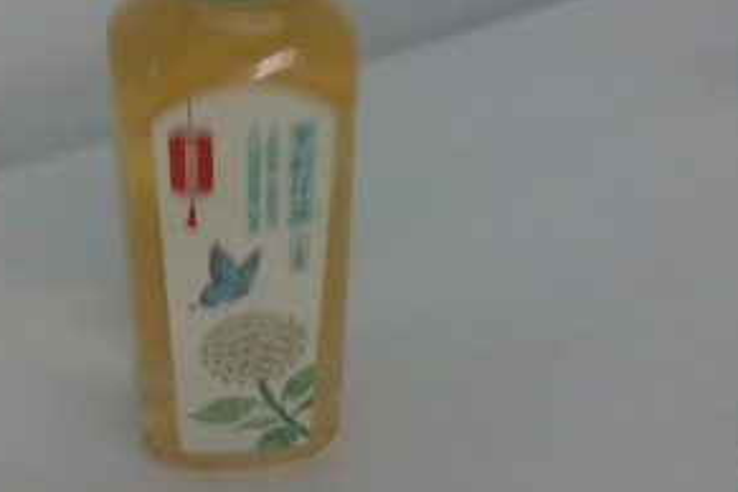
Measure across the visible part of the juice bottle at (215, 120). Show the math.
Real span ≈ 5.7 cm
Endpoints: (117, 120), (353, 120)
Apparent span = 353 − 117 = 236 px
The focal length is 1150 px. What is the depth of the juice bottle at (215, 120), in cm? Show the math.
Depth = focal length × real span ÷ apparent span = 1150 × 5.7 ÷ 236 = 27.8 cm
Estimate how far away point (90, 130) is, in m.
0.547
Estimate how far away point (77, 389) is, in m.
0.374
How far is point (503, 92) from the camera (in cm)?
51.2
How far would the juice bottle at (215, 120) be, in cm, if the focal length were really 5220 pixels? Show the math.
Depth = focal length × real span ÷ apparent span = 5220 × 5.7 ÷ 236 = 126.1 cm
